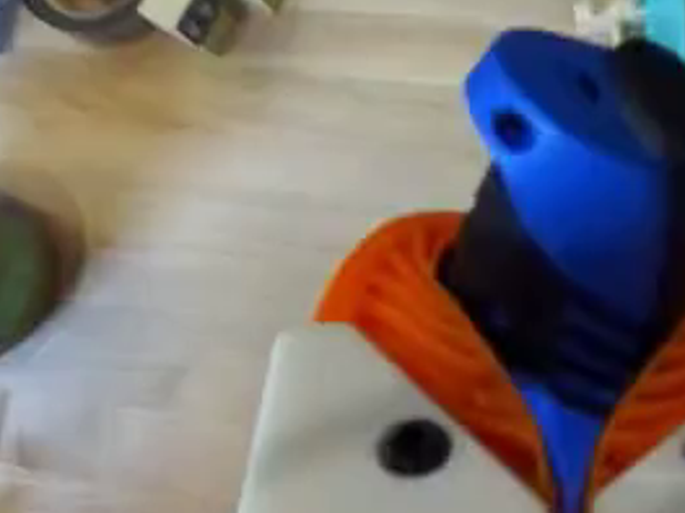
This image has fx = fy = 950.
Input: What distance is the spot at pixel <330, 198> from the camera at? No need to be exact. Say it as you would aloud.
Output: Sixty-two centimetres.
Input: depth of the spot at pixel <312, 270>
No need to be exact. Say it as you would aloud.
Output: Sixty-one centimetres.
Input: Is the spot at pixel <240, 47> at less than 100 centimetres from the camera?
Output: Yes.
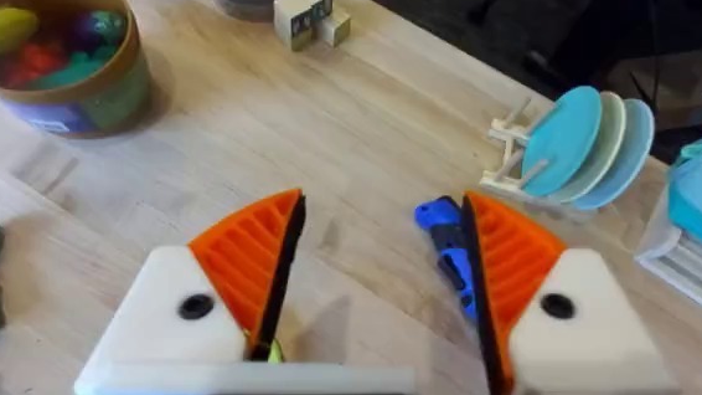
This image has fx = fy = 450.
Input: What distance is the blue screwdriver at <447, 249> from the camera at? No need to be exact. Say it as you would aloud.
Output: Forty-two centimetres.
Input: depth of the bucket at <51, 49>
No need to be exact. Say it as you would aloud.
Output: Forty-three centimetres.
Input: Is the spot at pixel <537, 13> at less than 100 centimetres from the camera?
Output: No.
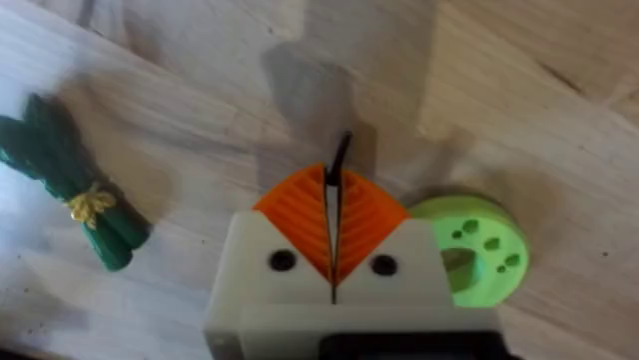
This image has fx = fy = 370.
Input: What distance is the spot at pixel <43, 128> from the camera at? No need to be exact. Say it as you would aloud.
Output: Eighteen centimetres.
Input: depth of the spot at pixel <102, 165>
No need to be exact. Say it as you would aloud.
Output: Twenty-one centimetres.
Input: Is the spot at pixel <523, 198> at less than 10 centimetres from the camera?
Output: No.
